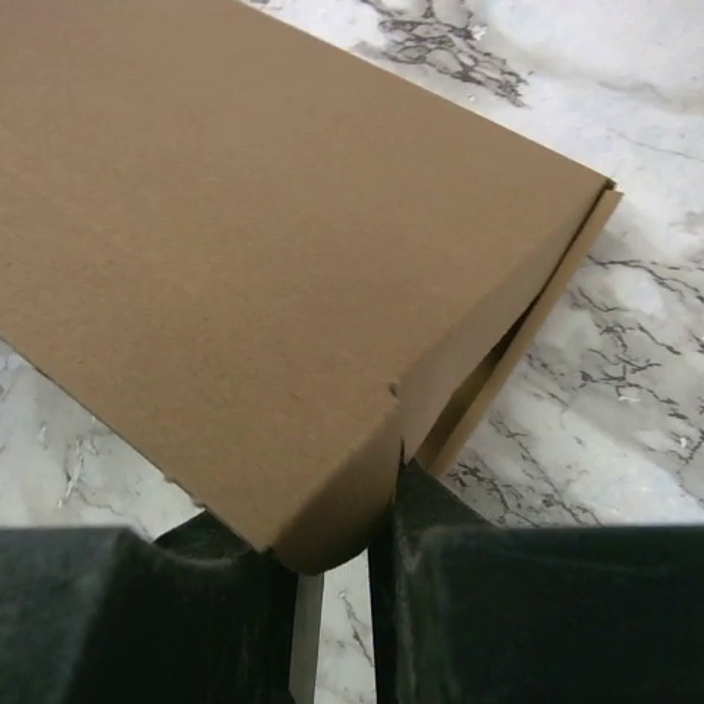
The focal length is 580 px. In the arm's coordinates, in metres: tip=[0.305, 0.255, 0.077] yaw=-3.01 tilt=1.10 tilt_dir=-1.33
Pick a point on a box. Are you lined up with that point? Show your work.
Box: at (251, 242)
Where the gripper would land if it went straight down: (347, 425)
Error right in the image ≈ -0.007 m
Error up in the image ≈ 0.031 m
Image right, in the arm's axes = (cos(yaw), sin(yaw)) = (cos(-3.01), sin(-3.01)) = (-0.991, -0.131)
Image up, in the arm's axes = (-sin(yaw), cos(yaw)) = (0.131, -0.991)
Move = error right × image right + error up × image up = -0.007 × (-0.991, -0.131) + 0.031 × (0.131, -0.991) = (0.011, -0.030) m
Goal = tip + move = (0.305, 0.255) + (0.011, -0.030) = (0.316, 0.225) m
Distance to move = √(0.011² + (-0.030)²) = 0.032 m
Lined up (within 0.02 m)? 0.032 ≥ 0.02, so no
